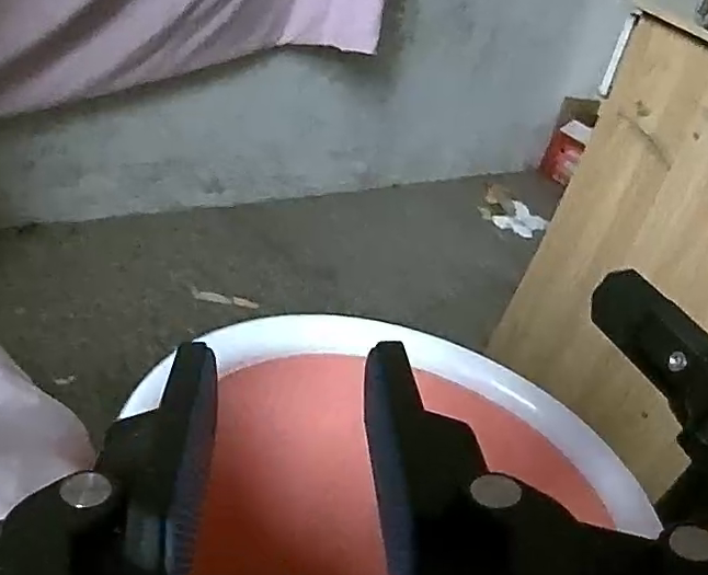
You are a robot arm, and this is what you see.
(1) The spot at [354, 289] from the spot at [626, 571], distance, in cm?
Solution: 128.5
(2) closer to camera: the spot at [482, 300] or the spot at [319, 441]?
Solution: spot at [319, 441]
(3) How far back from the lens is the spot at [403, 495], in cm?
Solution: 9.6
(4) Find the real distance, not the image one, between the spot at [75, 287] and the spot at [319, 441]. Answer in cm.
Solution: 82.0
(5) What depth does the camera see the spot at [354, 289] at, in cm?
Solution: 136.5
